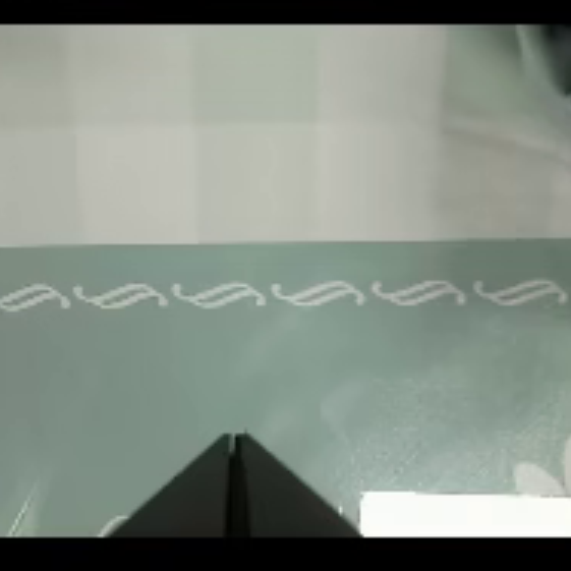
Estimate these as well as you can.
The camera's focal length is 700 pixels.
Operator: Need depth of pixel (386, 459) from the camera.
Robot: Estimated at 29 centimeters.
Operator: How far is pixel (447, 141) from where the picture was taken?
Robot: Close to 25 centimeters.
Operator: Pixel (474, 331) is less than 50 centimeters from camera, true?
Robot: yes
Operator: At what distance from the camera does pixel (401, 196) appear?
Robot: The camera is 26 centimeters from pixel (401, 196).
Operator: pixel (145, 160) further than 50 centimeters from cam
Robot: no
